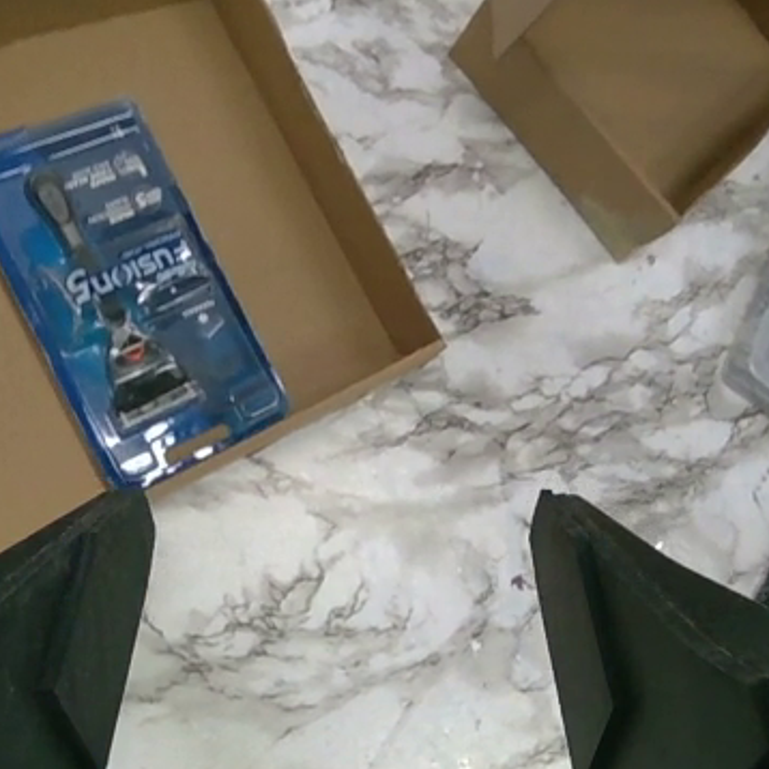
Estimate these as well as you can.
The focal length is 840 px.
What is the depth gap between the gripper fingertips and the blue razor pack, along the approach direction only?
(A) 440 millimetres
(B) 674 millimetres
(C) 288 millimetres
C
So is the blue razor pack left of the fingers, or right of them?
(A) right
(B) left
B
